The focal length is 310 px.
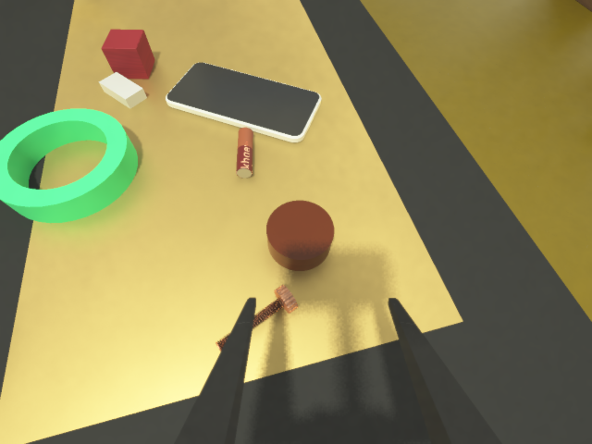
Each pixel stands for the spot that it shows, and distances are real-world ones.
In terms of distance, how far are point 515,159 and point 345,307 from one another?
142.6 cm

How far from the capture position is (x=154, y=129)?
1.018 ft

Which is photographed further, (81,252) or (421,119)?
(421,119)

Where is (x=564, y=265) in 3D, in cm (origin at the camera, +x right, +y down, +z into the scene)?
(91.3, 14.9, 106.4)

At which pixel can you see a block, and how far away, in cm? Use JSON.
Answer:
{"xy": [123, 90], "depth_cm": 32.0}

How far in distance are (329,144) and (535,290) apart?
0.208 metres

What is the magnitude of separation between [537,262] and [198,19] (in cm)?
46.8

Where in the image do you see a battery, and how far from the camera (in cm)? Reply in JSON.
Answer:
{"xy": [244, 153], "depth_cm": 27.9}

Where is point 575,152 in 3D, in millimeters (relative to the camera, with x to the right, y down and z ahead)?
(1193, -298, 1336)

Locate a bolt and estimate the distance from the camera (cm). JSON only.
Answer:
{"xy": [281, 302], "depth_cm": 21.4}

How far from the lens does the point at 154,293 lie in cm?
22.7

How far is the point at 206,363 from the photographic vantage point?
20.5 centimetres

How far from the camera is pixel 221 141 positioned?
30.4 centimetres

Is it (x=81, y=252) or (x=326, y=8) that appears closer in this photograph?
(x=81, y=252)

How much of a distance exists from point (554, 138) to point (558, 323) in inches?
61.04

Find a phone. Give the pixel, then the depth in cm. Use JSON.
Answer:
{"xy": [245, 101], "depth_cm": 32.3}

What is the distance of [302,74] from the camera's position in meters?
0.361

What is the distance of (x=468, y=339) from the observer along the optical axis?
219mm

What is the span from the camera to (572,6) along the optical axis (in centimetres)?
198.0

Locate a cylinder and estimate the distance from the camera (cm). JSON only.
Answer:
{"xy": [300, 235], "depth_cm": 23.1}

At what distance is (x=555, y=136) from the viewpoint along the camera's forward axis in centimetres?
138.1
